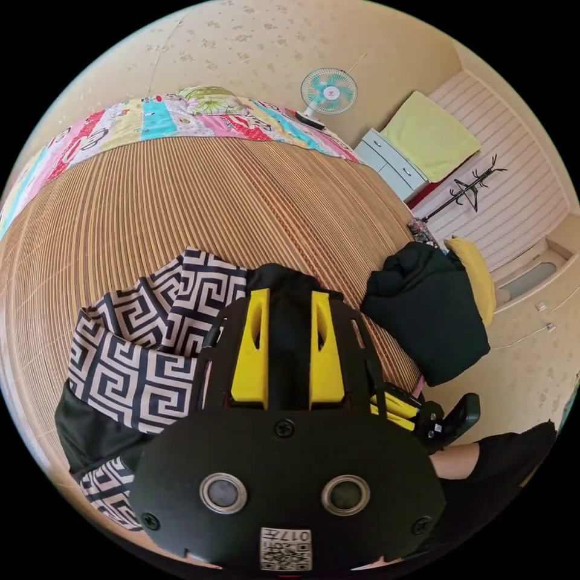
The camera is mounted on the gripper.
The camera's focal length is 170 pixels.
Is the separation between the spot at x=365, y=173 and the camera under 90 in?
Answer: Yes.
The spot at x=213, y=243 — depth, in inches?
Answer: 11.9
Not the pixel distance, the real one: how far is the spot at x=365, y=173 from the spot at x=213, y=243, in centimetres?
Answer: 116.7
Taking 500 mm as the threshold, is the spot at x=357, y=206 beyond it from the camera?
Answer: Yes.
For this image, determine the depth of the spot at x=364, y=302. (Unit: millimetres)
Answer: 409
